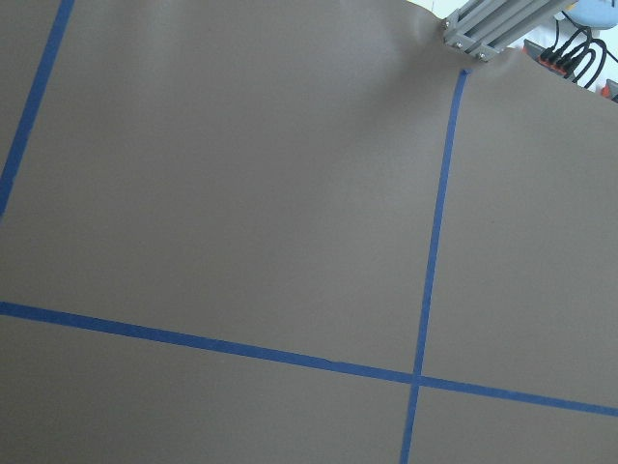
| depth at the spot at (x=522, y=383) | 19.7in. |
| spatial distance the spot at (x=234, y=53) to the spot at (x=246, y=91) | 1.5in. |
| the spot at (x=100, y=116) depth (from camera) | 15.1in. |
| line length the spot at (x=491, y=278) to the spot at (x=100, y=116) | 16.8in. |
